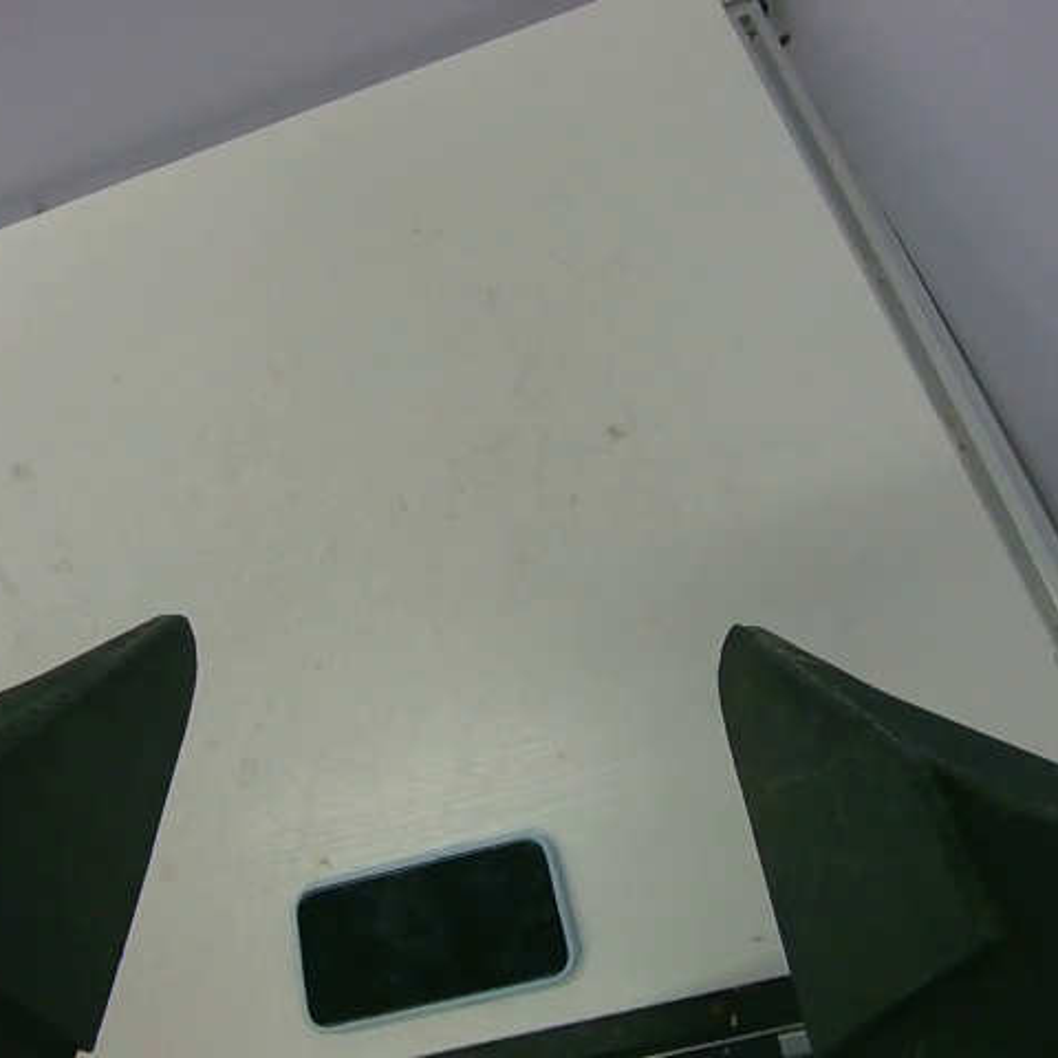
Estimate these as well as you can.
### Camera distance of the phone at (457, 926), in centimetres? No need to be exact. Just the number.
46

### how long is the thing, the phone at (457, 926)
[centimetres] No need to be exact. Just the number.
15

